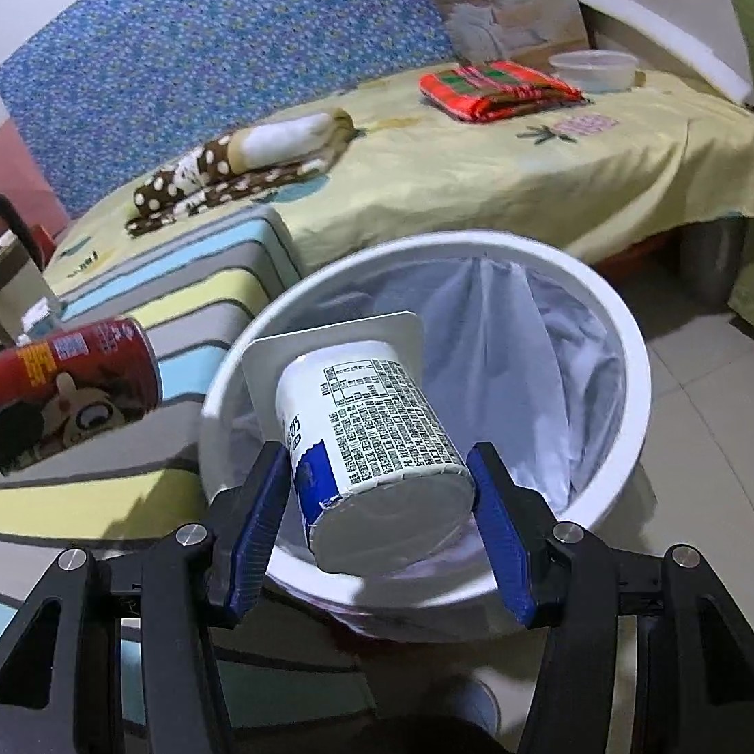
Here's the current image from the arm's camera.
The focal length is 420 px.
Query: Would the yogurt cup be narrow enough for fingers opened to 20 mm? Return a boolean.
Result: false
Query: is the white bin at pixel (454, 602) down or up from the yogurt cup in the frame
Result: down
